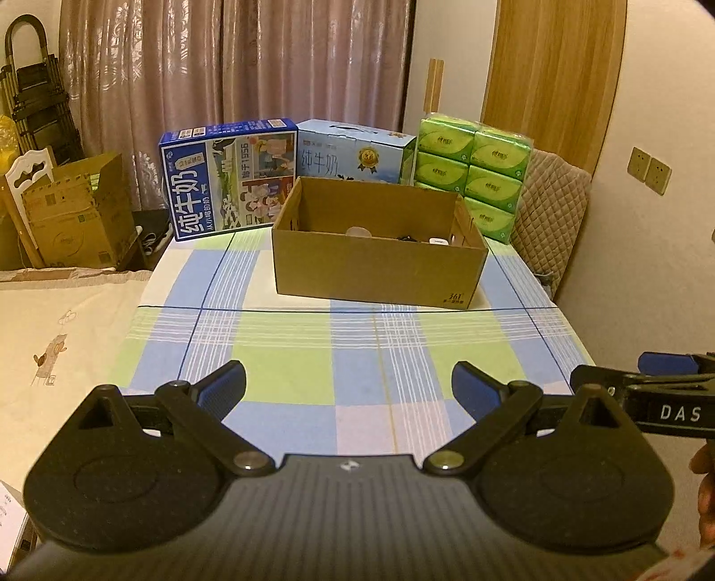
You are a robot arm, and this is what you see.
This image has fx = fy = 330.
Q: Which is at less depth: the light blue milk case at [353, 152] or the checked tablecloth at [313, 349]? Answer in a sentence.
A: Between the light blue milk case at [353, 152] and the checked tablecloth at [313, 349], the one more in the foreground is the checked tablecloth.
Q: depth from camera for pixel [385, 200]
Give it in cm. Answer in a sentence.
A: From the lens, pixel [385, 200] is about 65.2 cm away.
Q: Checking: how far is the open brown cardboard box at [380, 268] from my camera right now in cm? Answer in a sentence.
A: The distance from the camera to the open brown cardboard box at [380, 268] comes out to 50.6 cm.
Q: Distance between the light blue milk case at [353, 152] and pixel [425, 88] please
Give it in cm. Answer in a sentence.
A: Taking depth into account, the light blue milk case at [353, 152] and pixel [425, 88] are 73.8 cm apart.
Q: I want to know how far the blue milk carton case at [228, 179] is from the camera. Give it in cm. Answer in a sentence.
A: From the lens, the blue milk carton case at [228, 179] is about 61.0 cm away.
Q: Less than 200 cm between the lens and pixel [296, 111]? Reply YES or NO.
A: YES
